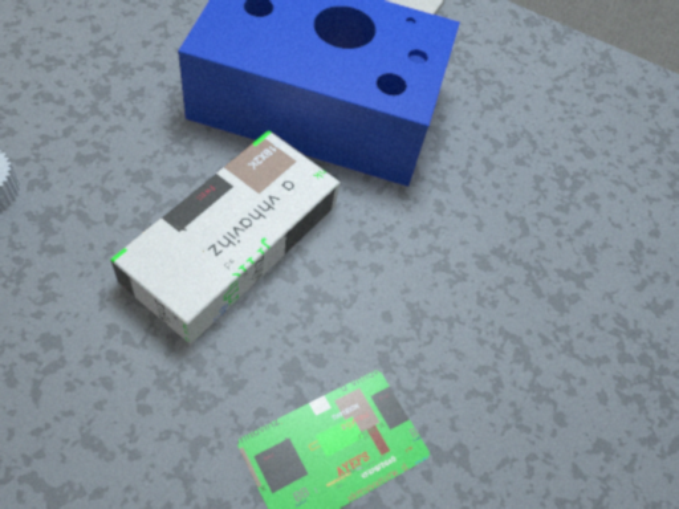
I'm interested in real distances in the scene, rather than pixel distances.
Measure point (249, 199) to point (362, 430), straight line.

~6 in

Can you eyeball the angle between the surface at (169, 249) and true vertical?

~90 deg

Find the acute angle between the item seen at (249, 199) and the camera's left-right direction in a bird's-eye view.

~51 deg

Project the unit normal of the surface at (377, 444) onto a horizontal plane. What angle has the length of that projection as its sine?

~0 deg

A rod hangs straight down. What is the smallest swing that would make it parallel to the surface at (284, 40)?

~90 deg

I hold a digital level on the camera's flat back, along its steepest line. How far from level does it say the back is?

~32 deg

